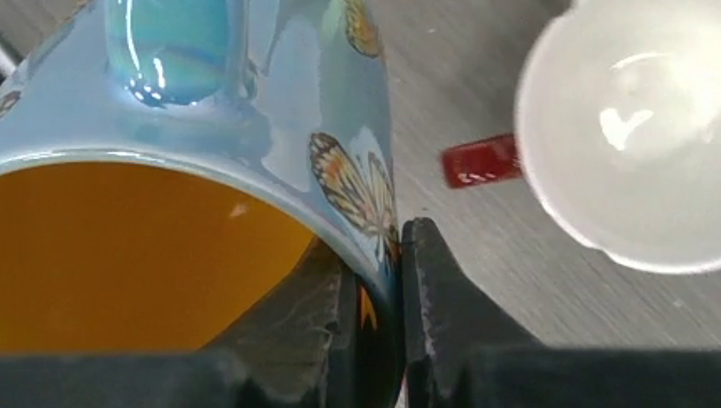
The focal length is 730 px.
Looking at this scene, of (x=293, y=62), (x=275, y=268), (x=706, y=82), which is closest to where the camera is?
(x=293, y=62)

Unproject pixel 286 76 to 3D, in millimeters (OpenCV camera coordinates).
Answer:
(-12, -21, 117)

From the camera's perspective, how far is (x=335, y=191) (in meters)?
0.106

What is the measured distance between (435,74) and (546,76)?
3.61 inches

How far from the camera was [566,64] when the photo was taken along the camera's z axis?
0.904 ft

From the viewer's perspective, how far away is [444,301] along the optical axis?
9.5cm

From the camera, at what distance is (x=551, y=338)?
0.360 m

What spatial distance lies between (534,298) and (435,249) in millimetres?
254

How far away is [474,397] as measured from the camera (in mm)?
34

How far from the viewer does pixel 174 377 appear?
0.113ft

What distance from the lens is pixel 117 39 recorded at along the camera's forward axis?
97mm

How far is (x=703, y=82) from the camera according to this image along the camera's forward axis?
30.8 cm

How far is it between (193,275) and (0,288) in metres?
0.038

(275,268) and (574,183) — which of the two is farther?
(574,183)

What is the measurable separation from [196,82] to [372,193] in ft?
0.111

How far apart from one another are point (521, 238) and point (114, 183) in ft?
0.799

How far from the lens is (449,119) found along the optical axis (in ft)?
1.168

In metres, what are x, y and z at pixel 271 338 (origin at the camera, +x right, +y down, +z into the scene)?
(-0.010, 0.015, 0.084)

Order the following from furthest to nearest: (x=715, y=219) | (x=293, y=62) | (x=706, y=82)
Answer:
(x=706, y=82), (x=715, y=219), (x=293, y=62)

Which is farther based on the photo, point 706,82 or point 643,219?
point 706,82

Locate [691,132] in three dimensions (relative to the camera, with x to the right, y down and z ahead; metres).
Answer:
(0.149, -0.032, 0.315)

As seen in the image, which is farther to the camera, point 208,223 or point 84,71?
point 208,223
